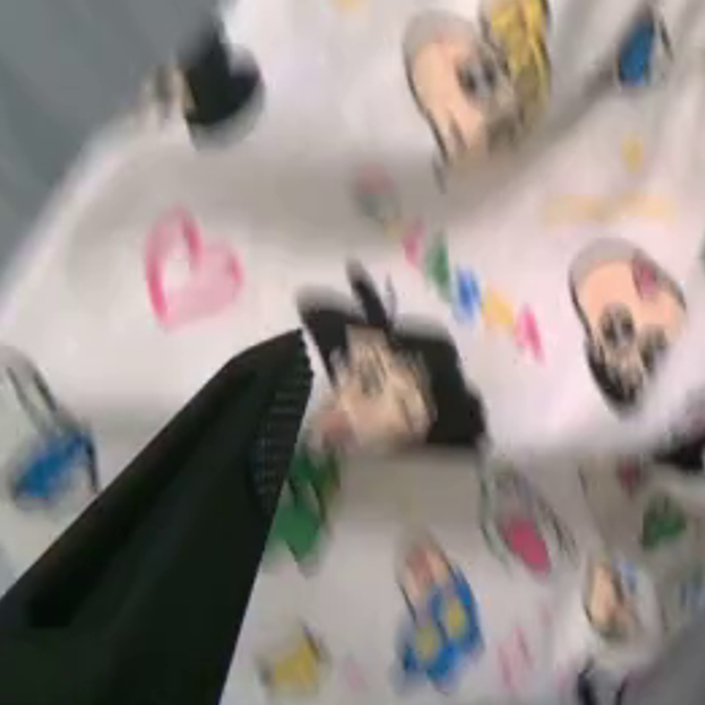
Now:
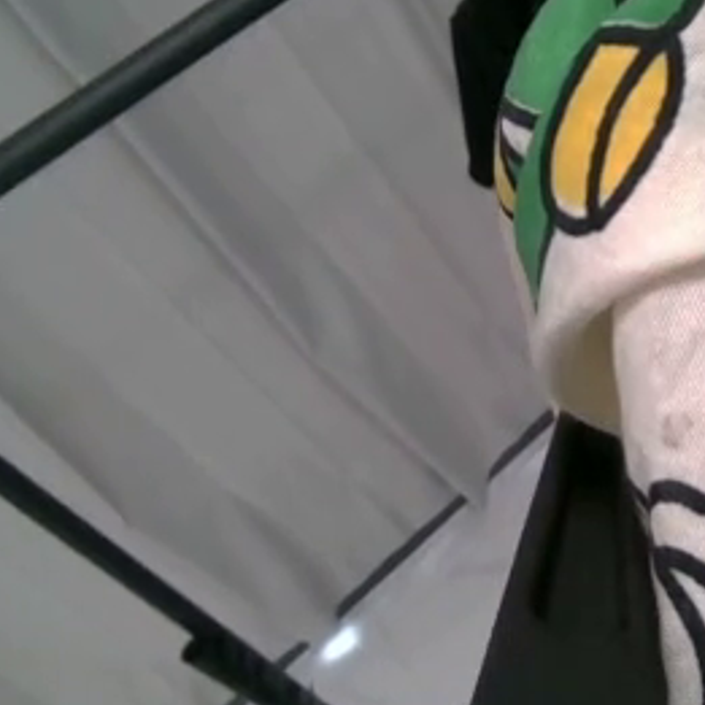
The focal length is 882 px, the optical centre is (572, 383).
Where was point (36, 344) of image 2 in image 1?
out of view
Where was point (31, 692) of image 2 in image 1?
out of view
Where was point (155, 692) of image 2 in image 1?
out of view
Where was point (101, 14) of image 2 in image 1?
out of view
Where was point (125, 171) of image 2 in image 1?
out of view
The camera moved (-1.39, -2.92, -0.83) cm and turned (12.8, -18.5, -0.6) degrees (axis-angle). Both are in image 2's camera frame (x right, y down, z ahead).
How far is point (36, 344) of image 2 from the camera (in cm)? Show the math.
In image 1: out of view, so can't triangulate
Estimated depth ≈ 128.6 cm
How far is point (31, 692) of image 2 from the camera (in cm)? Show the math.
In image 1: out of view, so can't triangulate
Estimated depth ≈ 146.7 cm
